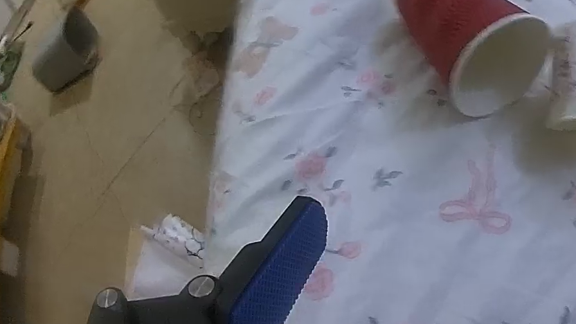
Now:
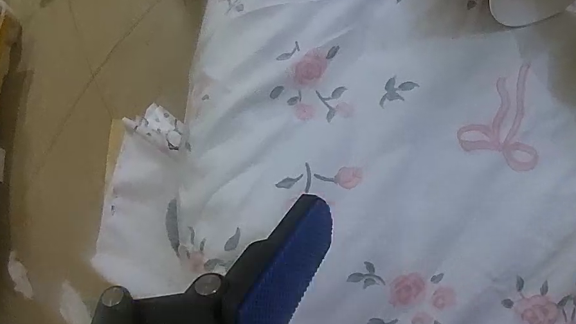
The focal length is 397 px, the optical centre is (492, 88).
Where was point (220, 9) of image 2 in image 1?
[234, 120]
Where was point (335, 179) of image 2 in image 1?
[338, 251]
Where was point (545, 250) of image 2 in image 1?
[526, 298]
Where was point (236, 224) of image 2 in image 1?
hidden
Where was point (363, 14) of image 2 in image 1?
[352, 119]
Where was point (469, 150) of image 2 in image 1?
[450, 221]
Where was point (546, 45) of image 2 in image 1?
[508, 128]
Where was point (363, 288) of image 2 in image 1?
out of view
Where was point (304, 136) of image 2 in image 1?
hidden
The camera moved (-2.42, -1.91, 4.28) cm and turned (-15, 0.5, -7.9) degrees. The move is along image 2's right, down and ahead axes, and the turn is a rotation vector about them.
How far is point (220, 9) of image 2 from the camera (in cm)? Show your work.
In image 1: (234, 120)
Lens distortion: too large to triangulate
Estimated depth: about 20.2 cm
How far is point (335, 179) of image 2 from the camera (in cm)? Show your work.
In image 1: (338, 251)
Lens distortion: too large to triangulate
Estimated depth: about 18.8 cm
